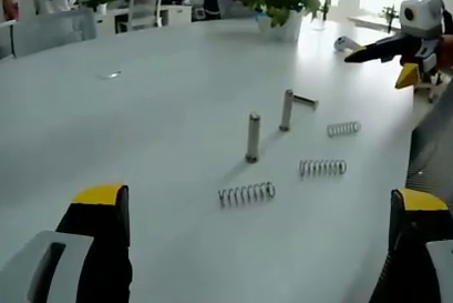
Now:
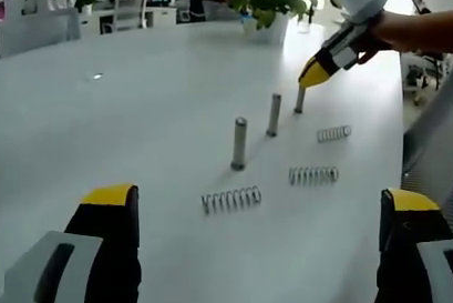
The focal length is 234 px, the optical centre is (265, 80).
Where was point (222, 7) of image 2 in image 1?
[235, 5]
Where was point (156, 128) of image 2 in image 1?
[173, 123]
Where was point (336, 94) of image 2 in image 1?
[347, 91]
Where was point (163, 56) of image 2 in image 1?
[179, 54]
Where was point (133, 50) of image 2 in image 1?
[149, 48]
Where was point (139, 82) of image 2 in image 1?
[155, 80]
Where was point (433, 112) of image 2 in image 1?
[441, 109]
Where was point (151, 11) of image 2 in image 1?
[166, 9]
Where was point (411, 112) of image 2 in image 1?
[423, 109]
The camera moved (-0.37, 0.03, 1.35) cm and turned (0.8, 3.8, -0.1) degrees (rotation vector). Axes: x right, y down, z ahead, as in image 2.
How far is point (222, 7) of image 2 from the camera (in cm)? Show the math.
Match in image 1: (235, 5)
Lens distortion: small
Without the rotation = (235, 5) rotated by (-0.8, -3.8, 0.1) degrees = (219, 8)
Parallax in x = 219 − 222 = -3 px, too small to triangulate
Depth ≈ 150.4 cm
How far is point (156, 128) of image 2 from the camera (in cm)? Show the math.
Match in image 1: (173, 123)
Lens distortion: too large to triangulate
Depth ≈ 29.2 cm
